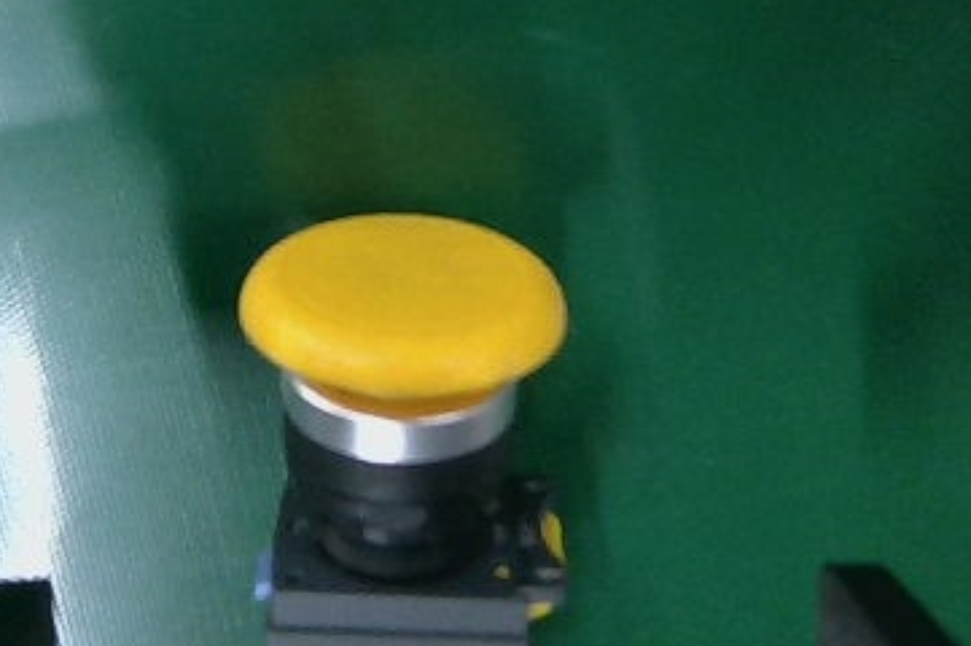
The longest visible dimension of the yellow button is 0.040m.
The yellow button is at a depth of 0.150m.
